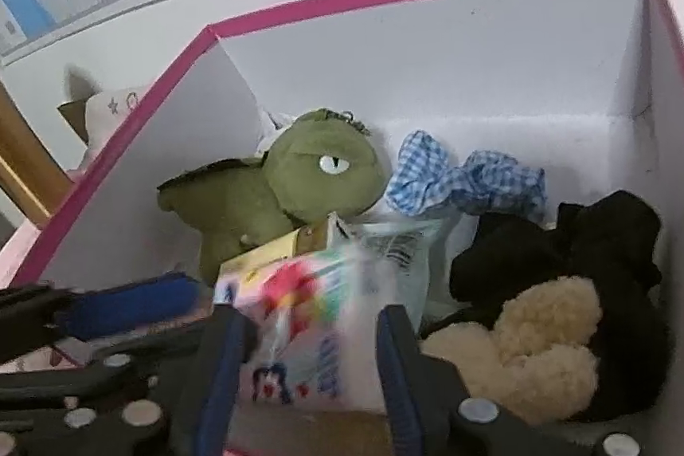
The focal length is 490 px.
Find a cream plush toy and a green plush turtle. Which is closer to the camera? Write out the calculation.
Cream plush toy: pixel (532, 363), depth ≈ 11.8 cm
Green plush turtle: pixel (324, 166), depth ≈ 25.9 cm
Depths: 11.8 < 25.9
Answer: cream plush toy
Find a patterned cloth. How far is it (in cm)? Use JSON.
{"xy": [426, 180], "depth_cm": 22.8}
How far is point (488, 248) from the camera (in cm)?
17.6
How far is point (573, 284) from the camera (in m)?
0.132
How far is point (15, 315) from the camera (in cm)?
15.8
